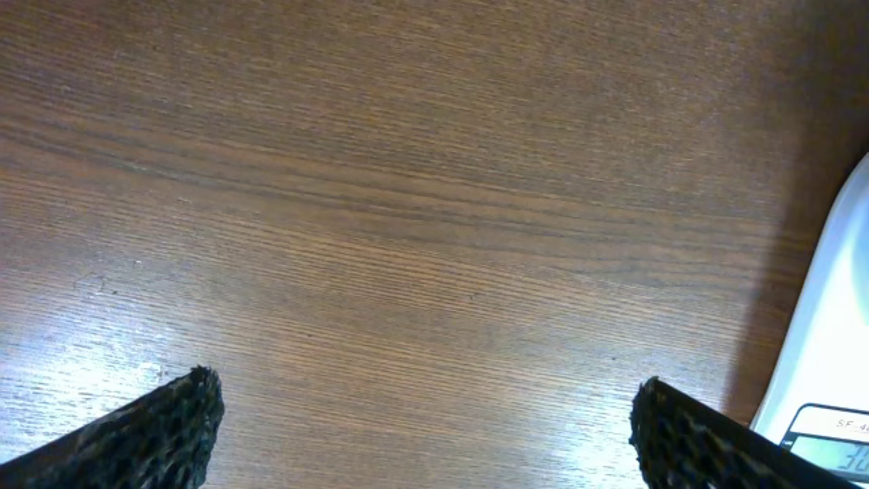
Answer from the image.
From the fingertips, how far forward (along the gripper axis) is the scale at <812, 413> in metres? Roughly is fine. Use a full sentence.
The forward distance from the fingertips along the gripper's axis to the scale at <812, 413> is 0.08 meters.
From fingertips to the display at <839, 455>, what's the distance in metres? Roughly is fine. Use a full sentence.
The Euclidean distance from the gripper fingertips to the display at <839, 455> is 0.25 meters.
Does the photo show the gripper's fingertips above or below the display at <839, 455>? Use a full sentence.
In the photo, the gripper's fingertips are above the display at <839, 455>.
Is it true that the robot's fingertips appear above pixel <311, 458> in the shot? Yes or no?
Yes.
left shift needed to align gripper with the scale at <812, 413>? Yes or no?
No
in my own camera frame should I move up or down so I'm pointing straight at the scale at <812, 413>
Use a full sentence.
To point straight at the scale at <812, 413>, the robot's hand shifts in its camera picture down.
